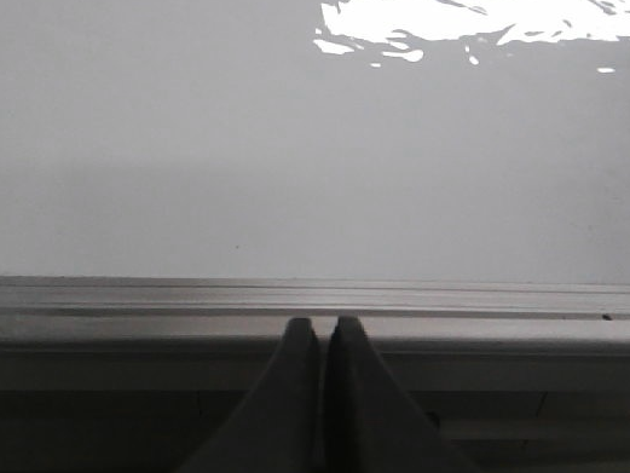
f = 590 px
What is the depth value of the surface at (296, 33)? about 19.0 cm
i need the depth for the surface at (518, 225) about 18.7 cm
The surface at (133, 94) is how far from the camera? about 18.7 cm
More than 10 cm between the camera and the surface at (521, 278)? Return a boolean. true
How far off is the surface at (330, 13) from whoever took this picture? about 19.1 cm
